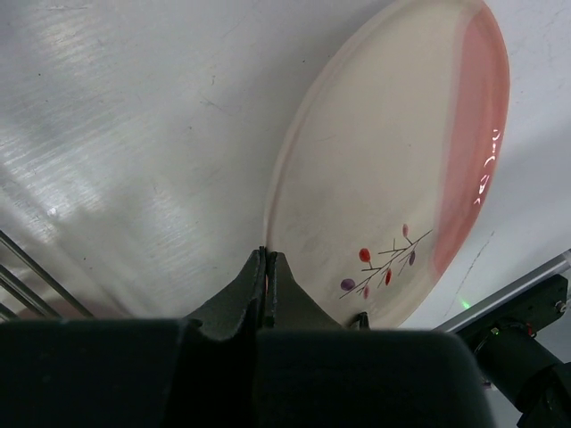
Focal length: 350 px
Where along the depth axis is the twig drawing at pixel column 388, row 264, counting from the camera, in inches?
Looks like 10.3 inches.

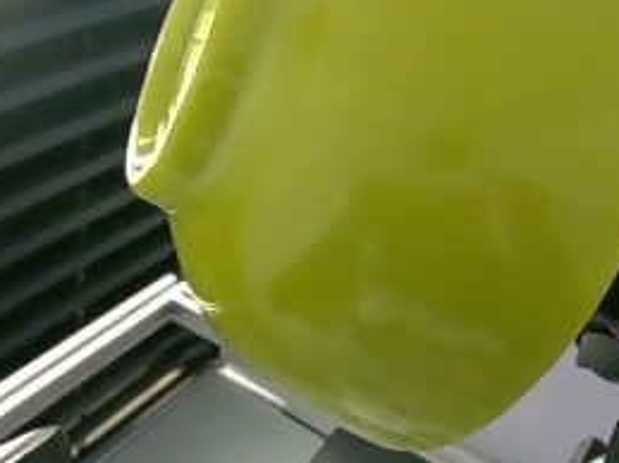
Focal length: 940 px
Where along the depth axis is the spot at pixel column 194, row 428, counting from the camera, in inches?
Looks like 148.8 inches.

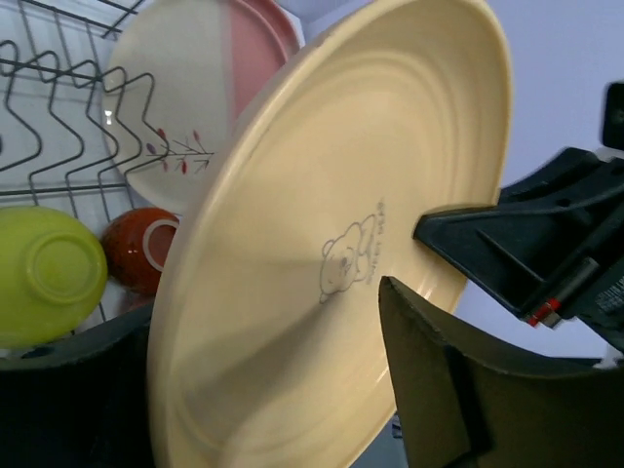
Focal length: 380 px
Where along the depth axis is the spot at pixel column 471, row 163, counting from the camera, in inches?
Looks like 7.7 inches.

